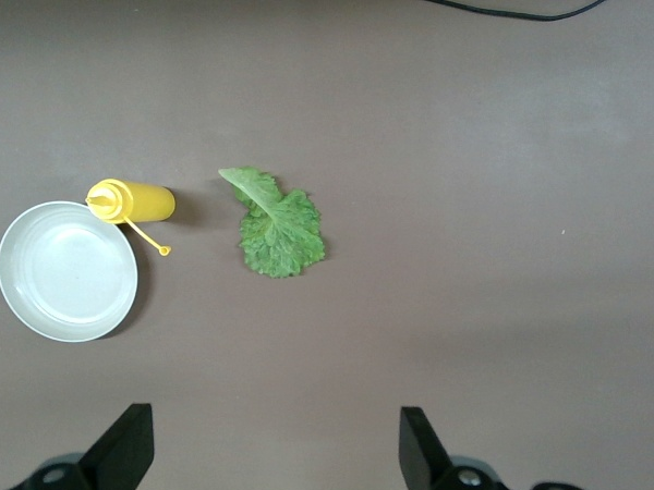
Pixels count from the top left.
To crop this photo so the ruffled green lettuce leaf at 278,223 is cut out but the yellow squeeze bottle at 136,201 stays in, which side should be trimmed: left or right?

right

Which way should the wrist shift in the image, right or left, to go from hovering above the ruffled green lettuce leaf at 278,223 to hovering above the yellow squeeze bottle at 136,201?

left

